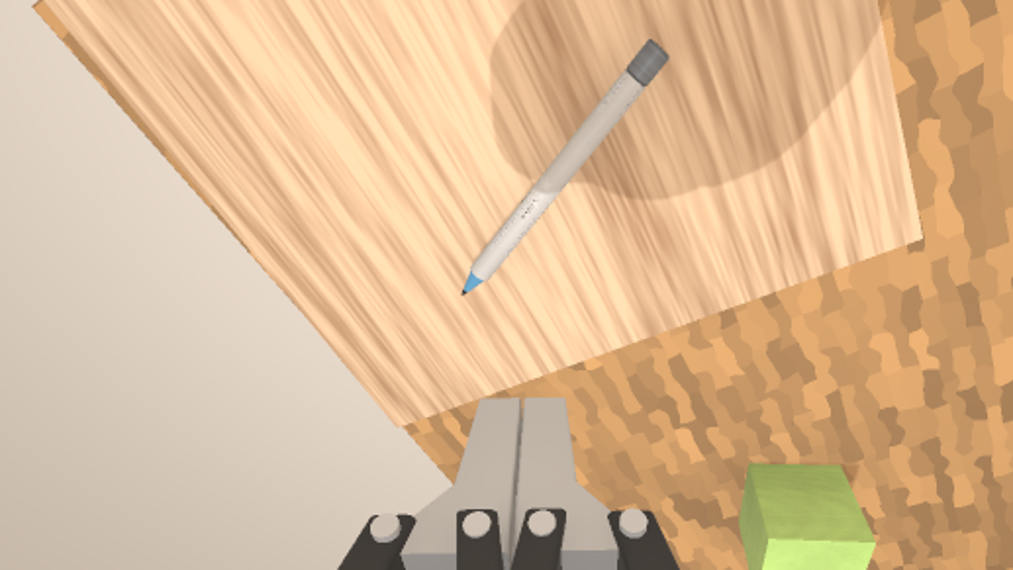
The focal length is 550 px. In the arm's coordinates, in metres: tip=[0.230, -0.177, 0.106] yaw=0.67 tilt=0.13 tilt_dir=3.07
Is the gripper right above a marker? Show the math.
Marker: pixel (569, 161)
Where the gripper would land: (576, 197)
Offset right in the picture ≈ -0.002 m
Offset up in the picture ≈ 0.020 m
Picture right, in the arm's axes = (cos(yaw), sin(yaw)) = (cos(0.67), sin(0.67)) = (0.784, 0.621)
Picture up, in the arm's axes = (-sin(yaw), cos(yaw)) = (-0.621, 0.784)
Move = offset right · picture right + offset up · picture up = -0.002 · (0.784, 0.621) + 0.020 · (-0.621, 0.784) = (-0.014, 0.014) m
Target = tip + move = (0.230, -0.177) + (-0.014, 0.014) = (0.216, -0.163) m
Length of the move = √((-0.014)² + 0.014²) = 0.01980 m
Lined up (within 0.02 m)? 0.01980 < 0.02, so yes
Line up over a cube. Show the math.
Cube: pixel (804, 533)
Where the gripper would land: (576, 197)
Offset right in the picture ≈ 0.126 m
Offset up in the picture ≈ -0.168 m
Picture right, in the arm's axes = (cos(yaw), sin(yaw)) = (cos(0.67), sin(0.67)) = (0.784, 0.621)
Picture up, in the arm's axes = (-sin(yaw), cos(yaw)) = (-0.621, 0.784)
Move = offset right · picture right + offset up · picture up = 0.126 · (0.784, 0.621) + (-0.168) · (-0.621, 0.784) = (0.203, -0.053) m
Target = tip + move = (0.230, -0.177) + (0.203, -0.053) = (0.433, -0.230) m
Length of the move = √(0.203² + (-0.053)²) = 0.210 m
Lined up before the move (within 0.02 m)? 0.210 ≥ 0.02, so no
